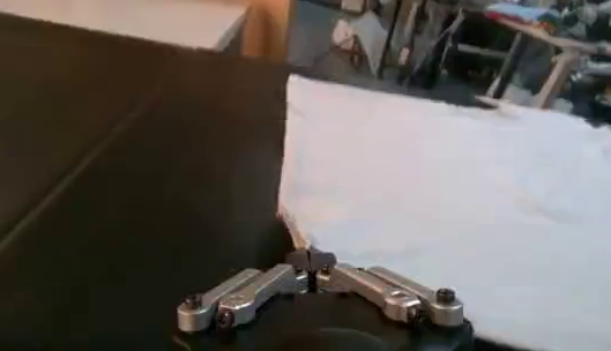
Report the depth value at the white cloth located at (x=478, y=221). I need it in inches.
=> 15.2 in
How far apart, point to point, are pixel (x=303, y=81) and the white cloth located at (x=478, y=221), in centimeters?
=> 36.1 cm
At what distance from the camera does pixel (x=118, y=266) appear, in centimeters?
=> 26.2 cm
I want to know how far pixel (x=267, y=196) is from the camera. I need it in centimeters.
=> 36.2 cm
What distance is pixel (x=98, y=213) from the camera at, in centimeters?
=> 30.1 cm
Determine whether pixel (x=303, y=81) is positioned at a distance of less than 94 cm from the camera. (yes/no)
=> yes
